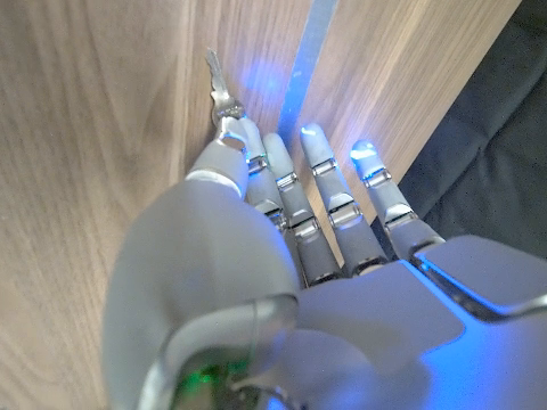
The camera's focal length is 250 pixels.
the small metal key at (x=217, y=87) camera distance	5.6 inches.
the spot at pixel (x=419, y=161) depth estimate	15.3 inches.
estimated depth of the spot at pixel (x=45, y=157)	4.6 inches.
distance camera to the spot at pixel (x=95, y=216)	5.8 inches.
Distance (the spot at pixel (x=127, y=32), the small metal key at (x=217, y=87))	1.8 inches.
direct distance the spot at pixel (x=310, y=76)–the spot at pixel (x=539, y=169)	12.3 inches.
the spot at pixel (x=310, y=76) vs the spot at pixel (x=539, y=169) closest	The spot at pixel (x=310, y=76).
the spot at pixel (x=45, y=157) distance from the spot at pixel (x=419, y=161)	16.8 inches.
